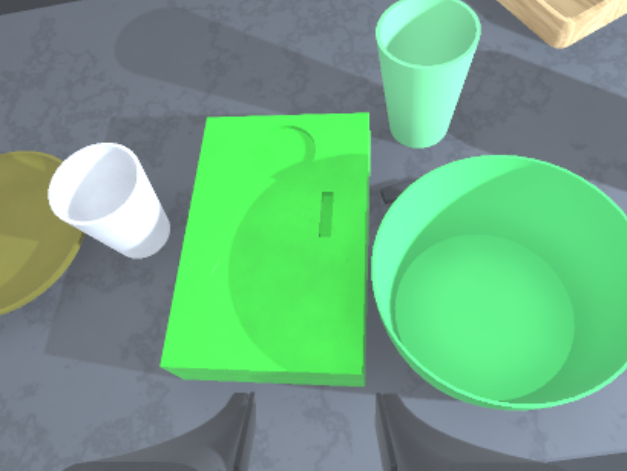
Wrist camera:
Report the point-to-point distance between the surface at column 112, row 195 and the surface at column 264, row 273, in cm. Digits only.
16.5

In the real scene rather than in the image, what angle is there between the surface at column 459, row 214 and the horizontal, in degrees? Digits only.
78

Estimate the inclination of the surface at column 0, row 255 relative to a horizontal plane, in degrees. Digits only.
0

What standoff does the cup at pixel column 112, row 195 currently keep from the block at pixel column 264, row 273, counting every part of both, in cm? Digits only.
2.9

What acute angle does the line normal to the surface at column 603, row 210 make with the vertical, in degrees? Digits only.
86

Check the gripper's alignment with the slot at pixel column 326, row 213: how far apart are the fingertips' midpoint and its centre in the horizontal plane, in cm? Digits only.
17.3

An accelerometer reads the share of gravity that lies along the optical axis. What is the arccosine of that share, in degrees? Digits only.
27

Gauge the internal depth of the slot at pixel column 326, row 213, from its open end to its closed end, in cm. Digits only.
0.5

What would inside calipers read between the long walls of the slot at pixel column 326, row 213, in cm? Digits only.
0.9

